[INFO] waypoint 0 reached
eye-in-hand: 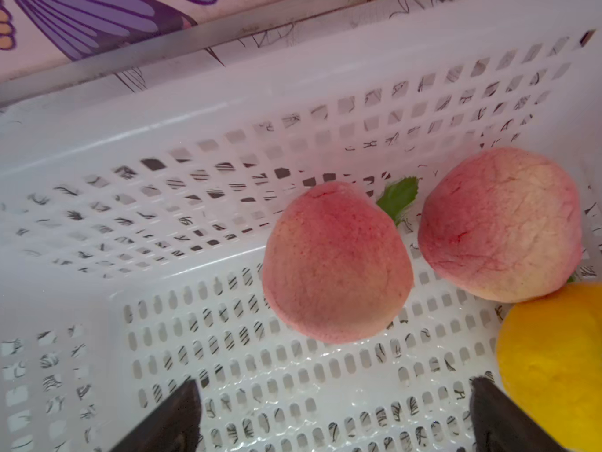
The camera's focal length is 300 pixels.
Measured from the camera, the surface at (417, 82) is 106mm away.
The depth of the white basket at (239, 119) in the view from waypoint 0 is 105mm.
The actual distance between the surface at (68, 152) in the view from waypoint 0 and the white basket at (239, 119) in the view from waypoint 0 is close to 54mm.
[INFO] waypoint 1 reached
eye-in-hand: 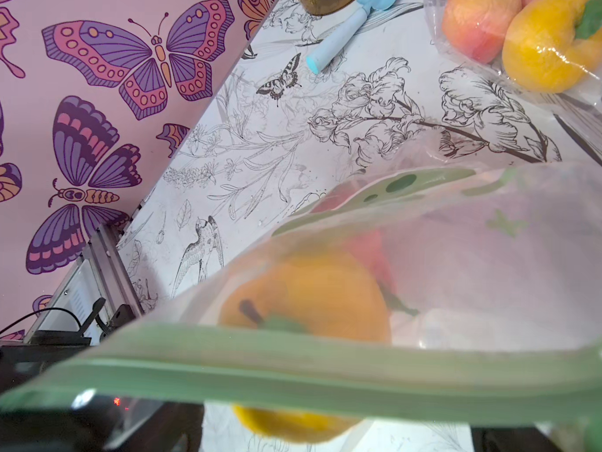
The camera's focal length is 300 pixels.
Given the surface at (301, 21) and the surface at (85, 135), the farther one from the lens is the surface at (85, 135).
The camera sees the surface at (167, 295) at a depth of 476mm.
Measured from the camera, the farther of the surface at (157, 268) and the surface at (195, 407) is the surface at (157, 268).
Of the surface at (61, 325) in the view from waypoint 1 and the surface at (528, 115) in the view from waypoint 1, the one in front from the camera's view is the surface at (528, 115) in the view from waypoint 1.
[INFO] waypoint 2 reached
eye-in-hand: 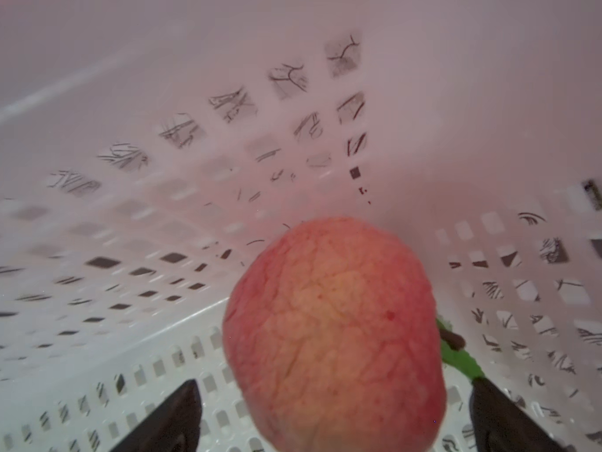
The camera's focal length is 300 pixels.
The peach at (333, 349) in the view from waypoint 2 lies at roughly 69mm from the camera.
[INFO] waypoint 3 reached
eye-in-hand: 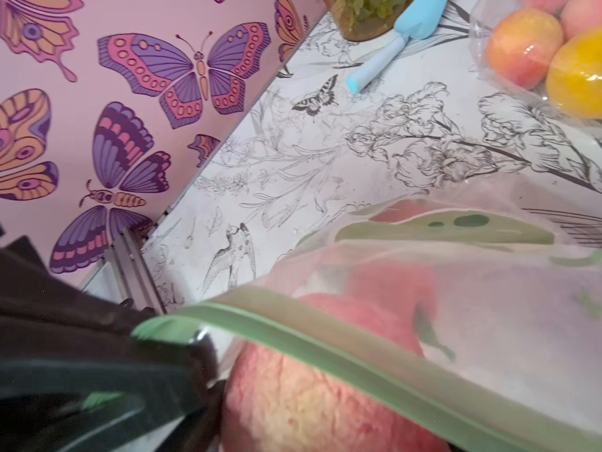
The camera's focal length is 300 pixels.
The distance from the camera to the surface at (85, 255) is 641mm.
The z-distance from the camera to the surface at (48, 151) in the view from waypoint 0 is 103mm.
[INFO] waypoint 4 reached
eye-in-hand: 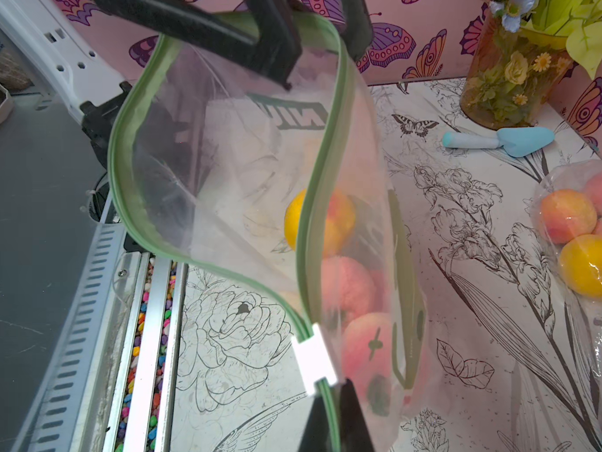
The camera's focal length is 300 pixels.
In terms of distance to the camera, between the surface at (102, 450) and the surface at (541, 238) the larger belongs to the surface at (541, 238).
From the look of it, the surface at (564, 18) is 388mm from the camera.
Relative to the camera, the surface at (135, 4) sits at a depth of 113mm.
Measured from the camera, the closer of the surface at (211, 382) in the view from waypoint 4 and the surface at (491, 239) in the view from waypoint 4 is the surface at (211, 382) in the view from waypoint 4.
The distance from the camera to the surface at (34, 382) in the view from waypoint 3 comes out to 67mm.
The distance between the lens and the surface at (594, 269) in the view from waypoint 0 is 147mm.
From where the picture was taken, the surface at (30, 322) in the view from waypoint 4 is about 394mm away.
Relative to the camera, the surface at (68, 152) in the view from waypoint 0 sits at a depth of 103mm.
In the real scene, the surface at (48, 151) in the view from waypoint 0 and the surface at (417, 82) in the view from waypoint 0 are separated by 125mm, point to point.
